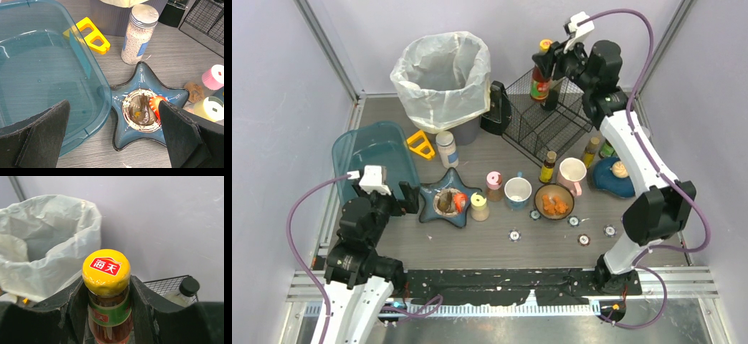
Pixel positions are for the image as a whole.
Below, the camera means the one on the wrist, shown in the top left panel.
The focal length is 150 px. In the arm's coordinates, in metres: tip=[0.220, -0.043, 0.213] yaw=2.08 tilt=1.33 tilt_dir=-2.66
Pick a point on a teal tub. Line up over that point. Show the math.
Teal tub: pixel (12, 48)
Going straight down, the gripper lands at: (105, 134)
Offset right in the picture ≈ -0.252 m
Offset up in the picture ≈ 0.208 m
Picture right, in the arm's axes = (cos(yaw), sin(yaw)) = (cos(2.08), sin(2.08)) = (-0.487, 0.873)
Picture up, in the arm's axes = (-sin(yaw), cos(yaw)) = (-0.873, -0.487)
Move = offset right × picture right + offset up × picture up = -0.252 × (-0.487, 0.873) + 0.208 × (-0.873, -0.487) = (-0.059, -0.321) m
Goal = tip + move = (0.220, -0.043) + (-0.059, -0.321) = (0.161, -0.364) m
Length of the move = √((-0.059)² + (-0.321)²) = 0.326 m
Lined up before the move (within 0.02 m)? 0.326 ≥ 0.02, so no
